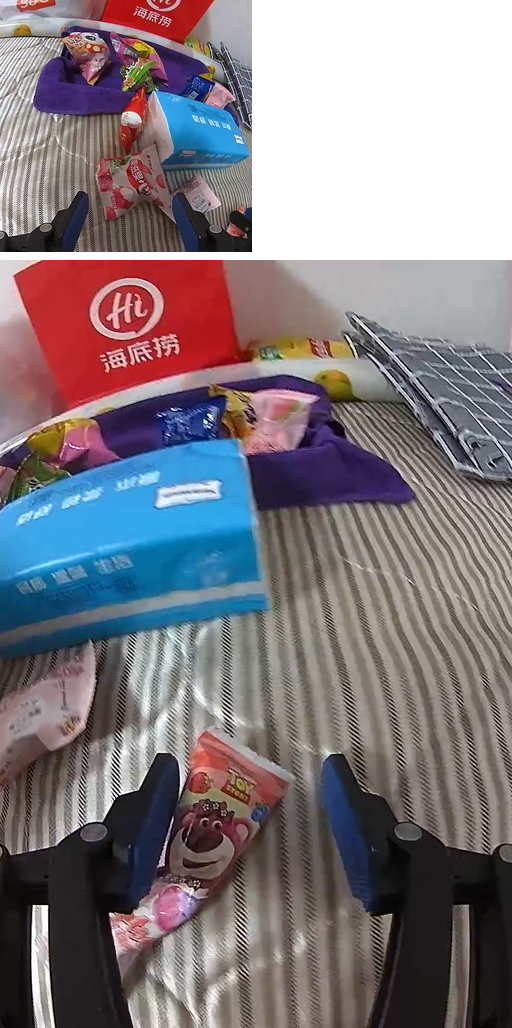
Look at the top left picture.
Prompt: In this picture, how far from the camera is the red packet near (134, 119)? Use a full sentence.
Response: From where the picture was taken, the red packet near (134, 119) is about 172 millimeters away.

Prompt: What's the distance from my viewpoint to the blue tissue pack near (199, 130)? Use a full sentence.
Response: From the viewpoint of this photo, the blue tissue pack near (199, 130) is 179 millimeters away.

Prompt: How much distance separates the camera from the purple towel near (73, 89)? Use a full sentence.
Response: The camera's distance to the purple towel near (73, 89) comes out to 188 millimeters.

Prompt: distance the red packet near (134, 119) and pixel (171, 171)
Use a full sentence.
Response: In the real scene, the red packet near (134, 119) and pixel (171, 171) are separated by 89 millimeters, point to point.

Prompt: Judge whether the flat pink-white packet near (199, 193) lies more than 99 millimeters away from the camera. Answer yes or no.
Response: yes

Prompt: Please determine whether pixel (178, 167) is closer to the camera than the pink lychee snack packet near (130, 185). Answer yes or no.
Response: no

Prompt: does the camera sit more than 70 millimeters from pixel (107, 220)
Answer yes or no.
Response: yes

